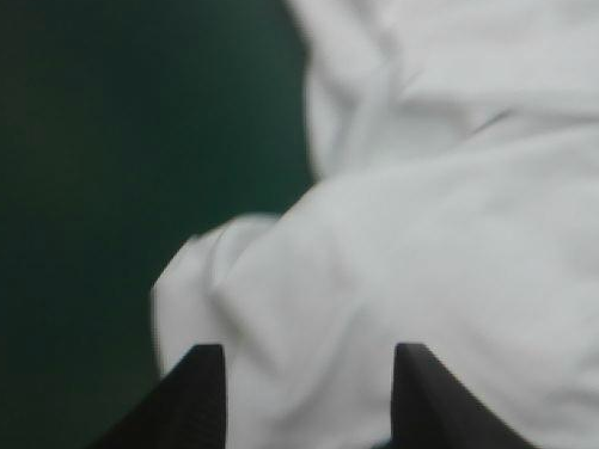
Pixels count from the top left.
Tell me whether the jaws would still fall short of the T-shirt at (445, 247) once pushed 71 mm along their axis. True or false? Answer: True.
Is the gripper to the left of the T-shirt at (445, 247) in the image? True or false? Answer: True.
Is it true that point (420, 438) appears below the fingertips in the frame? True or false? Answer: True.
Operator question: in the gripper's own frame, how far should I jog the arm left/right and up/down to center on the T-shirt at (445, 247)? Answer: 60 mm right, 28 mm down.
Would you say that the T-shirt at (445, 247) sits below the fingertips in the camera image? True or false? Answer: False.
